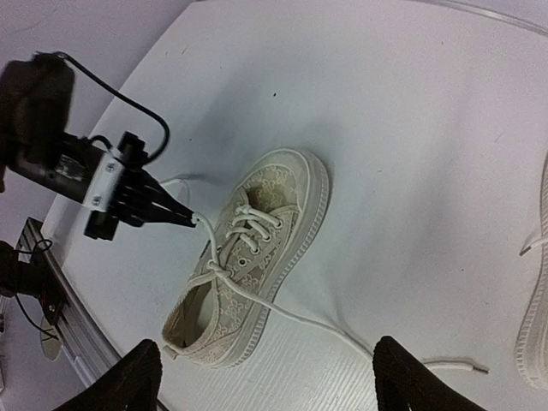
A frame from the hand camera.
**Robot, how far are your fingertips from the shoe at column 269, row 223?**
18.2 centimetres

